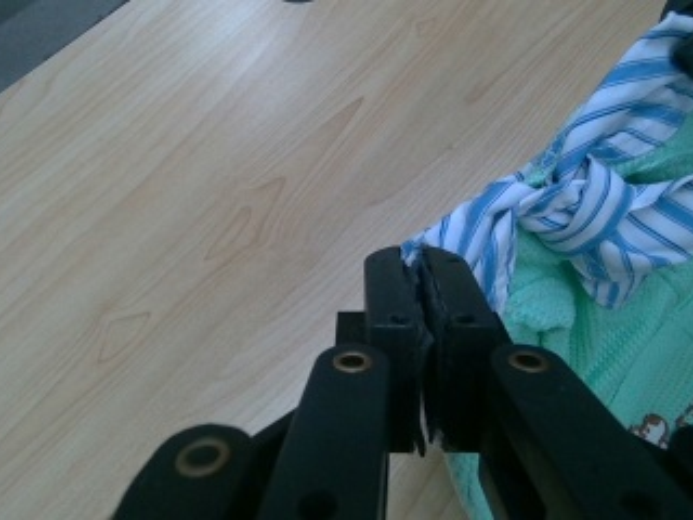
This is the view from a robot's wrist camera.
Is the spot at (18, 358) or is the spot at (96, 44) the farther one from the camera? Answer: The spot at (96, 44).
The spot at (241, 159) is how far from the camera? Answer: About 26.8 cm.
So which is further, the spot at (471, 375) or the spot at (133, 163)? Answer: The spot at (133, 163).
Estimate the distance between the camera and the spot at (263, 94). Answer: About 28.8 cm.
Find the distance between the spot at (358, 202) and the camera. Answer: About 25.3 cm.
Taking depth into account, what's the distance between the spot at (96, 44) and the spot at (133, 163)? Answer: About 10.5 cm.
